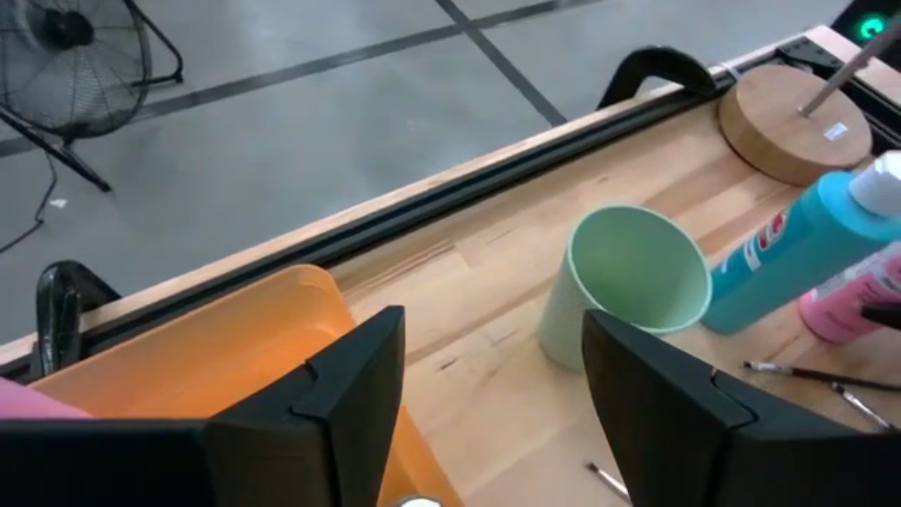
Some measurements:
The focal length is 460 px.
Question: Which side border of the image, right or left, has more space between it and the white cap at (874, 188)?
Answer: Left

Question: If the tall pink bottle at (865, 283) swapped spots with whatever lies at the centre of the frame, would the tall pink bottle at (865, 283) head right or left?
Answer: Left

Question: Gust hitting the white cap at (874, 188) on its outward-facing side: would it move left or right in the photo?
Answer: Left

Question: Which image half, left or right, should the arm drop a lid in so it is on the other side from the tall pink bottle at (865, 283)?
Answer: Left

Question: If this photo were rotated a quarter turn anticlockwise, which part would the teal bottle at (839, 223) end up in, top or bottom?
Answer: Top

